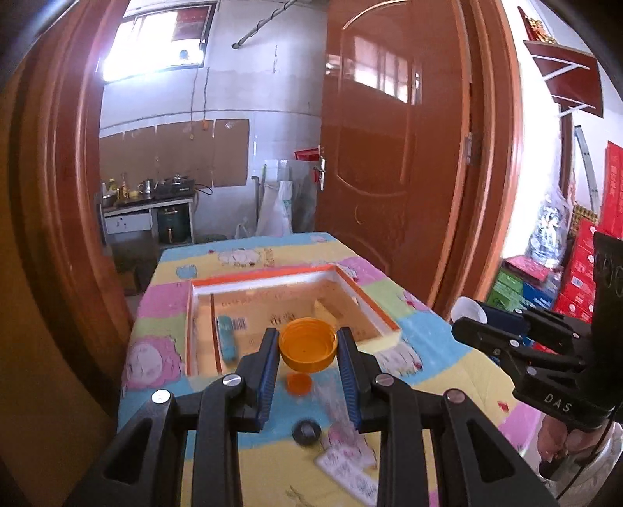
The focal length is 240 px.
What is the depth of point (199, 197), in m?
1.966
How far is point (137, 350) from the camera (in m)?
0.274
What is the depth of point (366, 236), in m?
0.987
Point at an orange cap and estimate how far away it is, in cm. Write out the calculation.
Pixel: (308, 344)
Edge pixels: (307, 317), (307, 373)
Apparent span = 373 - 317 = 56 px
True span: about 2.9 cm
Depth = focal length * true span / apparent span = 240 * 2.9 / 56 = 12.4 cm
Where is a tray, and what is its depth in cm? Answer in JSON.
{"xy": [379, 316], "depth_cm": 37.9}
